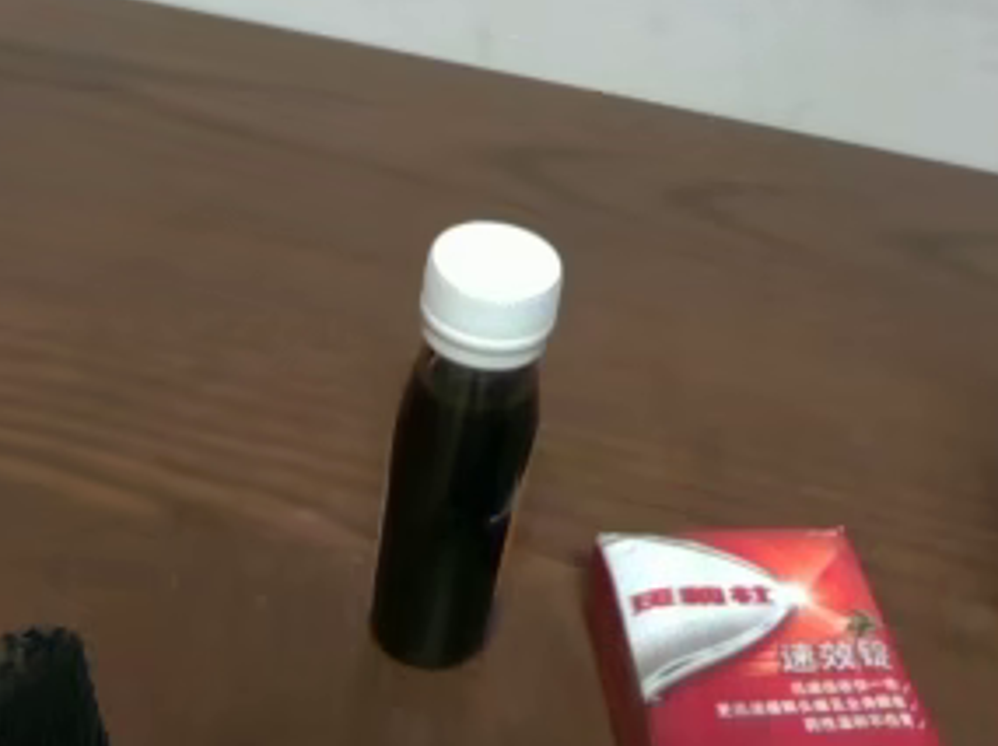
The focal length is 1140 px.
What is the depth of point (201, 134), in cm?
48.3
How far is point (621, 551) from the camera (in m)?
0.288
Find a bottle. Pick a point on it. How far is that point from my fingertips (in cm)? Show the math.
Where the fingertips would meet: at (598, 678), depth ≈ 9.5 cm
Bottle: at (467, 429), depth ≈ 25.0 cm
Forward = object depth − fingertip depth = 25.0 − 9.5 = 15.5 cm
Right of the fingertips ≈ -3.0 cm
Down from the fingertips ≈ 0.0 cm
Straight-line distance = √(forward² + right² + down²) = √(15.5² + (-3.0)² + 0.0²) = 15.8 cm
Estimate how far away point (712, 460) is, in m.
0.382
